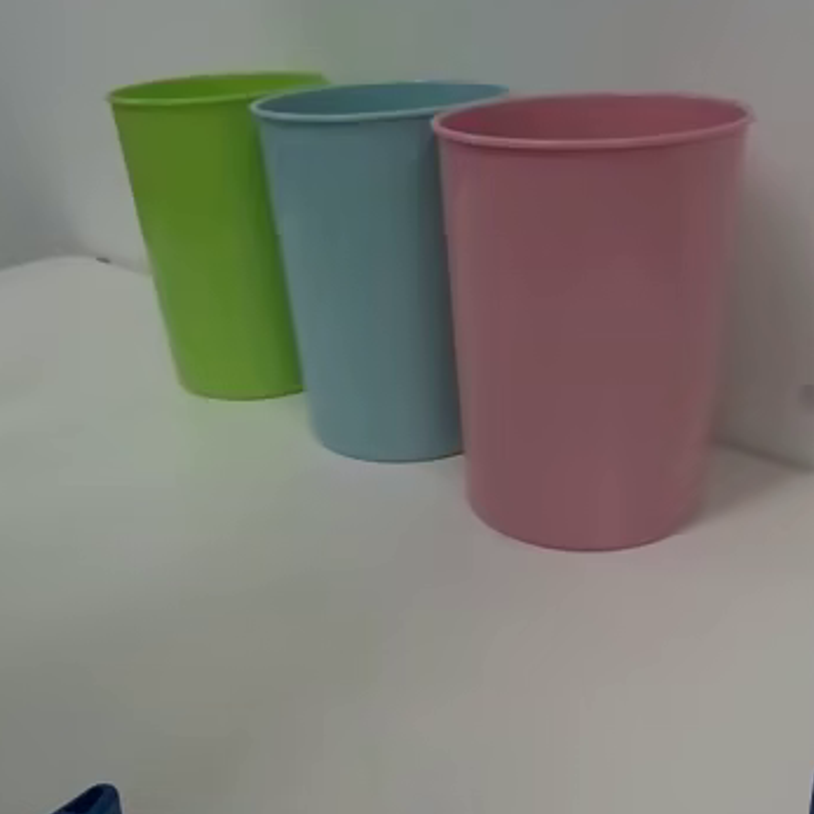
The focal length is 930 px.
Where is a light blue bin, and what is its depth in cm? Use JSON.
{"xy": [374, 266], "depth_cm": 55.4}
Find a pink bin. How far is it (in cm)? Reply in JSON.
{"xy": [592, 317], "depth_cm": 45.3}
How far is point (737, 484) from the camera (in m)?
0.584
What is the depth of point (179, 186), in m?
0.644
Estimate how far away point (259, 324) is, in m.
0.697
